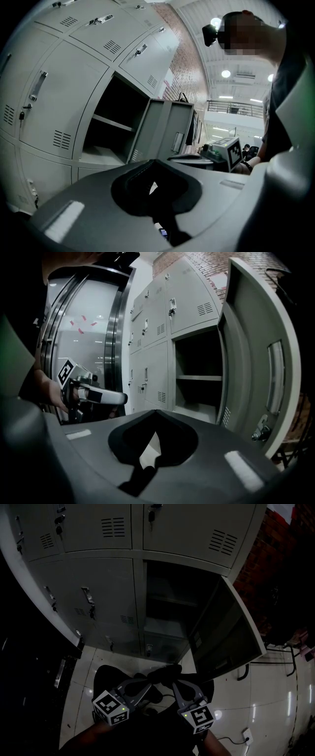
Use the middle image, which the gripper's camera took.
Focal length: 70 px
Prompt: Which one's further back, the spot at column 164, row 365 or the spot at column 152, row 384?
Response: The spot at column 152, row 384.

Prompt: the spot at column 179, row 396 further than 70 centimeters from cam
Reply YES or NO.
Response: NO.

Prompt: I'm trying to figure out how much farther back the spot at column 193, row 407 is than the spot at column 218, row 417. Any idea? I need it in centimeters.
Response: About 20.5 centimeters.

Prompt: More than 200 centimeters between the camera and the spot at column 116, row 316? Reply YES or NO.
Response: NO.

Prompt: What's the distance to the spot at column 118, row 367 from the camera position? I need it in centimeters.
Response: About 77.4 centimeters.

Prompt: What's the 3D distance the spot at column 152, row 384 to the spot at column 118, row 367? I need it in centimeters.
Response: About 49.4 centimeters.

